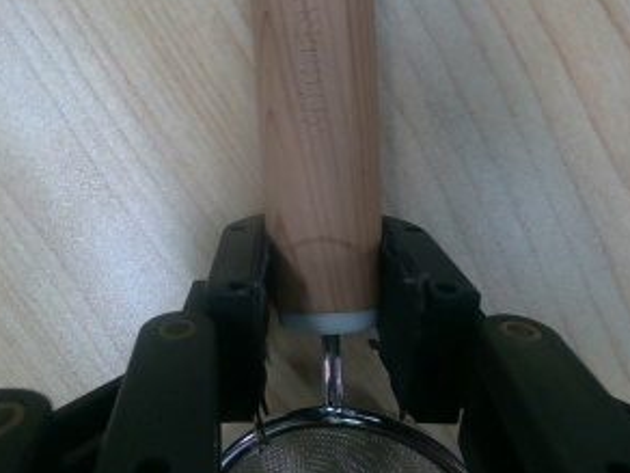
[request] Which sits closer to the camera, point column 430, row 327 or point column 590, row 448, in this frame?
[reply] Point column 590, row 448.
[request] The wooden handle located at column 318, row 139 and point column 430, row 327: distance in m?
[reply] About 0.036m.
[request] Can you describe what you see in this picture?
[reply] Two black gripper fingers are on either side of the wooden handle of a metal mesh strainer, above a light wood-grain surface.
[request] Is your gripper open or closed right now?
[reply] Partly open, around an object
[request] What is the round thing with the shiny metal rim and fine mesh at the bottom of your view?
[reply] A mesh strainer
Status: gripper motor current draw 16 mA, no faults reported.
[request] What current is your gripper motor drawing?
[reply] 16 mA
